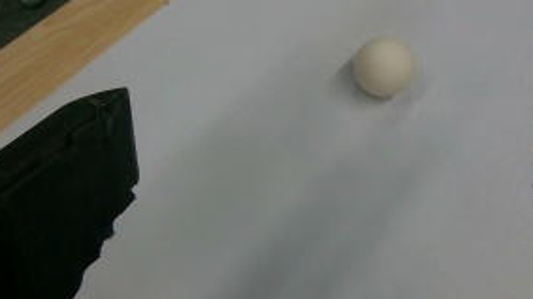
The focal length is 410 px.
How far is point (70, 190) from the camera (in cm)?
6.8
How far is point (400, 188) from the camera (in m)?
0.252
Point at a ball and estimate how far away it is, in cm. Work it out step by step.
Pixel: (385, 66)
Edge pixels: (361, 90), (405, 46)
Apparent size = sqrt((405 - 361)^2 + (90 - 46)^2) = 62 px
Physical size ≈ 4.0 cm
Depth = focal length * physical size / apparent size = 410 * 4.0 / 62 = 26.5 cm
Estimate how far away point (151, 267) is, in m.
0.238
